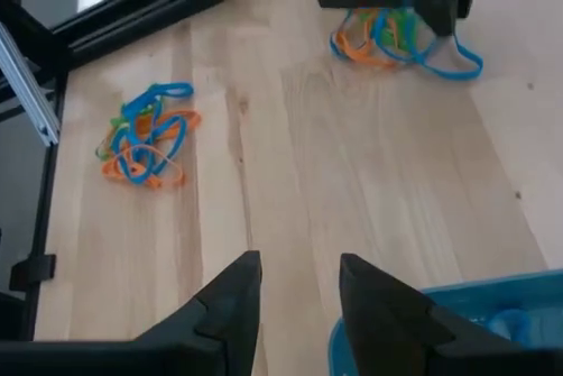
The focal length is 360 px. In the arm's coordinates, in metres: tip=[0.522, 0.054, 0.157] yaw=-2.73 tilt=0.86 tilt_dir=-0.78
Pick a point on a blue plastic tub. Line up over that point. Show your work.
Blue plastic tub: at (553, 309)
Going straight down, the gripper lands at: (379, 320)
Error right in the picture ≈ 0.098 m
Error up in the picture ≈ 0.001 m
Picture right, in the arm's axes = (cos(yaw), sin(yaw)) = (cos(-2.73), sin(-2.73)) = (-0.916, -0.400)
Picture up, in the arm's axes = (-sin(yaw), cos(yaw)) = (0.400, -0.916)
Move = error right × picture right + error up × picture up = 0.098 × (-0.916, -0.400) + 0.001 × (0.400, -0.916) = (-0.089, -0.040) m
Goal = tip + move = (0.522, 0.054) + (-0.089, -0.040) = (0.433, 0.014) m
Distance to move = √((-0.089)² + (-0.040)²) = 0.098 m
Lined up before the move (within 0.02 m)? 0.098 ≥ 0.02, so no
